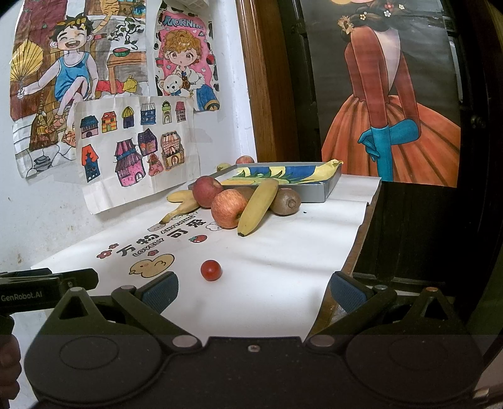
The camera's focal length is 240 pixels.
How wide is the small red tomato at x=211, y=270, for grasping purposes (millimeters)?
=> Roughly 25 millimeters.
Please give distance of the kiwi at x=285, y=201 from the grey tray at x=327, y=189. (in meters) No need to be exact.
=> About 0.10 meters.
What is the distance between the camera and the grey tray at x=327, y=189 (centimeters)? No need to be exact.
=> 45 centimeters or so.
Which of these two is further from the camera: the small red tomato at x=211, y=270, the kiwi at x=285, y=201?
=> The kiwi, I'd say.
